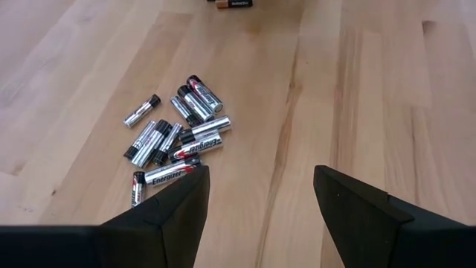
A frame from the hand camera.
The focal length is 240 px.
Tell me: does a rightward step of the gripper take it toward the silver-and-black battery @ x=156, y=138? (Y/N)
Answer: N
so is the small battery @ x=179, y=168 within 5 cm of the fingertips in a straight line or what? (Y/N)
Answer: N
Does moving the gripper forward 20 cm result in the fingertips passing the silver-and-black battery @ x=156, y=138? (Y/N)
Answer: Y
